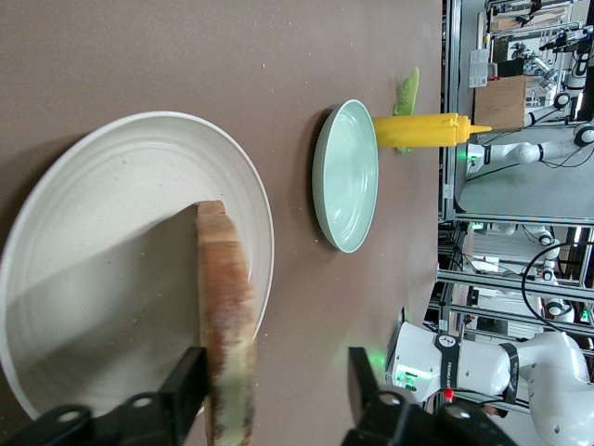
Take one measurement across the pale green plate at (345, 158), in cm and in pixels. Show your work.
True span ≈ 19.2 cm
Edges: (345, 102), (345, 252)
Span in pixels = 252 - 102 = 150 px
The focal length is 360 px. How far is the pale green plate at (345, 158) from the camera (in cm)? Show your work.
Depth = focal length * true span / span in pixels = 360 * 19.2 / 150 = 46.1 cm
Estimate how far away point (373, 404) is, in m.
0.111
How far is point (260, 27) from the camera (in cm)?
31.8
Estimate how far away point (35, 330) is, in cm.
16.1
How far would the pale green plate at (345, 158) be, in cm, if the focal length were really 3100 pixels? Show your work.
Depth = focal length * true span / span in pixels = 3100 * 19.2 / 150 = 396.8 cm
